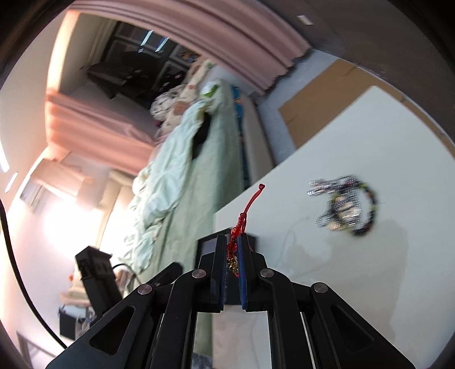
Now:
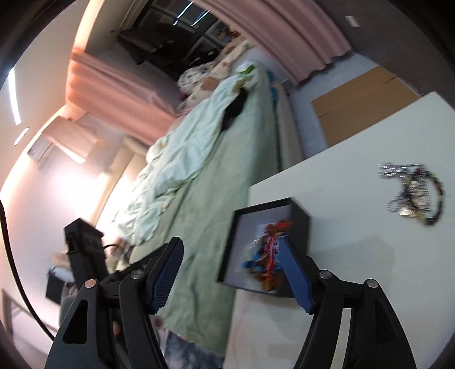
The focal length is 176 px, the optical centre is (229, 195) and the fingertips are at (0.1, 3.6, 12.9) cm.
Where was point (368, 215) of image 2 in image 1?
[301, 231]
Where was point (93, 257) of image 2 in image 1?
[105, 280]
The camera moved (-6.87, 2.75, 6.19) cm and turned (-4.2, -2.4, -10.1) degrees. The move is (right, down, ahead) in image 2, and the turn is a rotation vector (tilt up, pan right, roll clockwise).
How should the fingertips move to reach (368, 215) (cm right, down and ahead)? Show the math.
Match in image 1: (301, 231)
Lens distortion: too large to triangulate
Depth by eye ~ 15.9 cm
Right of the camera ~ 16.5 cm
Down from the camera ~ 2.4 cm
From the fingertips = (right, down, depth) - fingertips = (16.5, 2.4, 15.9) - (0.1, 3.6, 12.9) = (16.4, -1.2, 3.0) cm
Between the fingers? no
